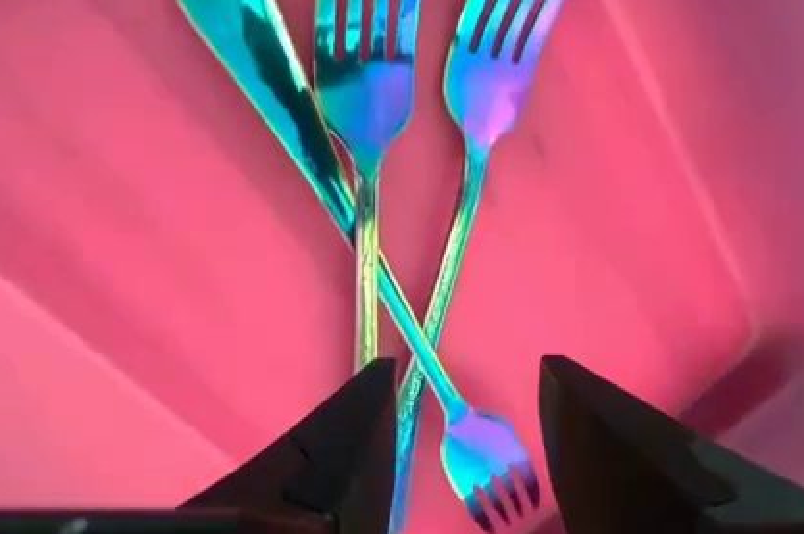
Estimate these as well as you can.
my fingertips and the fork at <491, 58>: how far apart? Answer in millimetres. Roughly is fine. Reply in plain English. Straight-line range from the fingertips to the fork at <491, 58>: 91 mm.
